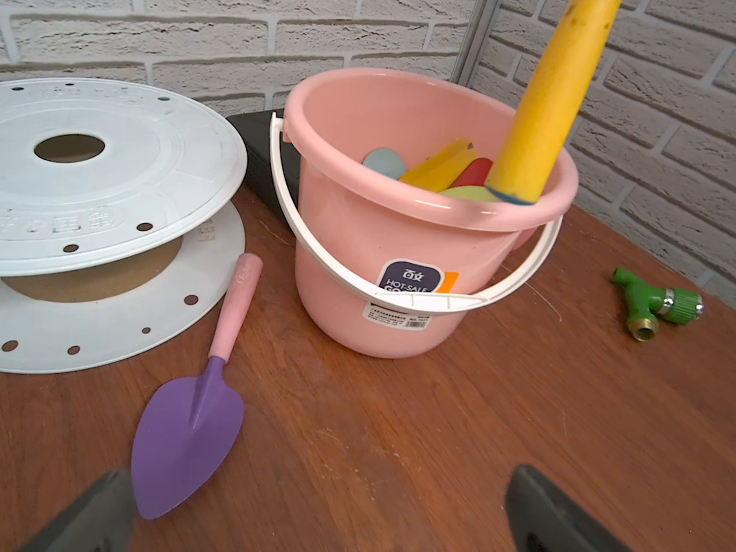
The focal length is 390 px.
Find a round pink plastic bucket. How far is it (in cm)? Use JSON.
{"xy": [398, 250], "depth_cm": 25.3}
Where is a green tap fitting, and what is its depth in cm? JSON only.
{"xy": [669, 303], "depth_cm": 43.9}
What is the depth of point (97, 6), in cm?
41.8
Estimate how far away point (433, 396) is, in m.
0.34
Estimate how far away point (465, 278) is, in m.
0.27
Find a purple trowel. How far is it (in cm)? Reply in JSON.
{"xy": [189, 426], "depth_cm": 28.3}
